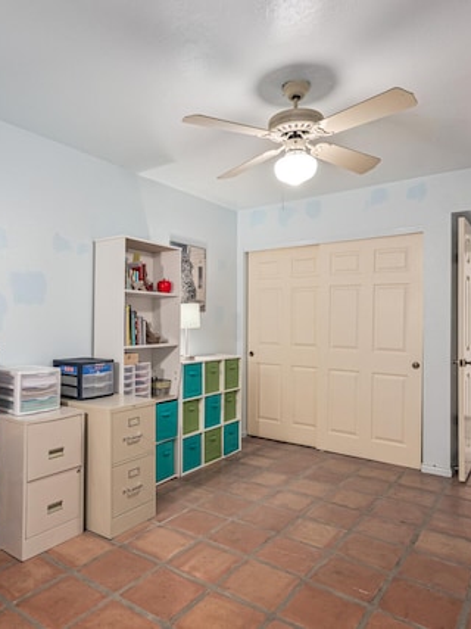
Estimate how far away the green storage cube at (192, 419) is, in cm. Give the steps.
Edge pixels: (191, 399), (191, 433)
Physical span: about 27.8 cm
Span in the image = 433 - 399 = 34 px
Focal length: about 460 px
Distance from the camera = focal length * physical span / span in the image = 460 * 27.8 / 34 = 376.1 cm
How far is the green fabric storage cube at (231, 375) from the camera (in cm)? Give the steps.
Edge pixels: (232, 358), (232, 388)
Physical span: about 28.9 cm
Span in the image = 388 - 358 = 30 px
Distance from the camera = focal length * physical span / span in the image = 460 * 28.9 / 30 = 443.1 cm
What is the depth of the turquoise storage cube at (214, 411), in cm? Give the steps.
Edge pixels: (212, 395), (212, 426)
Physical span: about 28.1 cm
Span in the image = 426 - 395 = 31 px
Distance from the camera = focal length * physical span / span in the image = 460 * 28.1 / 31 = 417.0 cm
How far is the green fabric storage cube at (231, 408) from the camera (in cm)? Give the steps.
Edge pixels: (231, 391), (230, 420)
Physical span: about 27.4 cm
Span in the image = sqrt((231 - 230)^2 + (420 - 391)^2) = 29 px
Distance from the camera = focal length * physical span / span in the image = 460 * 27.4 / 29 = 434.6 cm
